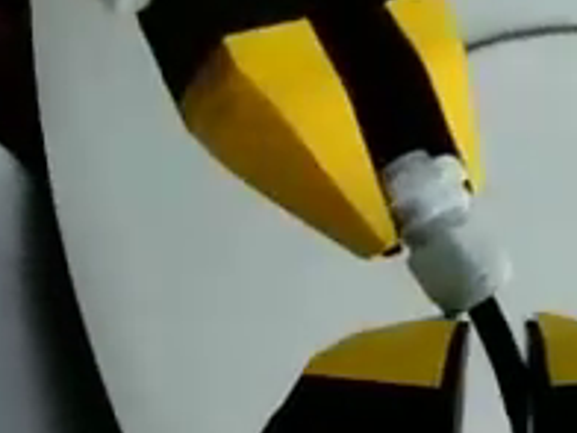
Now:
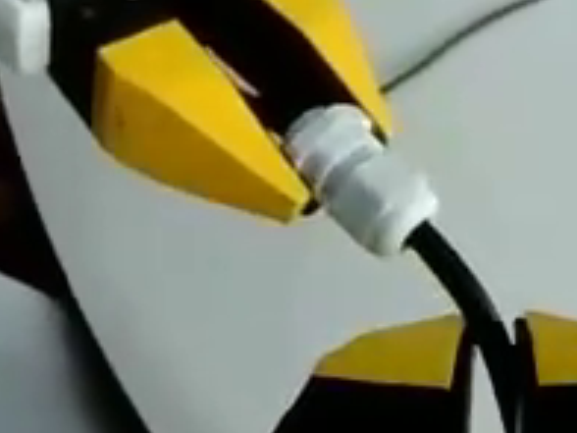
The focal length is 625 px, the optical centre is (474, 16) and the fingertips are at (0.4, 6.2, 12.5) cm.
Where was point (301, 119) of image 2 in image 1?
[405, 159]
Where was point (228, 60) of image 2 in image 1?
[348, 78]
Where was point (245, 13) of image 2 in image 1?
[373, 29]
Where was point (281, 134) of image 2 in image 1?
[382, 169]
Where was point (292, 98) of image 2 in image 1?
[401, 135]
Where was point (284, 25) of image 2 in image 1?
[408, 51]
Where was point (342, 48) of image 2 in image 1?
[454, 92]
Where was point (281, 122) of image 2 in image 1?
[384, 156]
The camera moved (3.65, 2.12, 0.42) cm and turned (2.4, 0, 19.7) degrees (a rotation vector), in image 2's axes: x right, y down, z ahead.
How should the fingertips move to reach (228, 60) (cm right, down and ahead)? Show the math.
Same point in image 1: (348, 78)
Lens distortion: too large to triangulate
Depth ≈ 14.4 cm
Right of the camera ≈ -6.0 cm
Down from the camera ≈ 1.1 cm
Offset = (right, down, depth) - fingertips = (-6.0, 1.1, 14.4) - (0.4, 6.2, 12.5) = (-6.4, -5.1, 1.9) cm
Would closing now pinch that exact spot? no
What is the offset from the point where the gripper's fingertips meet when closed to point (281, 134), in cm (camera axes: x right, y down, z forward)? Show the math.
Same point in image 1: (382, 169)
Lens distortion: small
With the camera's turn undone = (382, 169) rotated by (-2.4, 0, -19.7) degrees = (443, 219)
Parallax in x = 443 - 281 = 162 px
Pixels from centre = 443 - 474 = -31 px
Depth = (focal length × move right - pixels from centre × move ahead) / parallax = (625 × 3.65 - (-31) × 0.42) / 162 = (2281.25 - (-13.02)) / 162 = 2294.27 / 162 = 14.2 cm
Right of the camera ≈ -4.6 cm
Down from the camera ≈ 2.8 cm
Offset = (right, down, depth) - fingertips = (-4.6, 2.8, 14.2) - (0.4, 6.2, 12.5) = (-5.0, -3.4, 1.7) cm
Would closing now pinch that exact spot? no
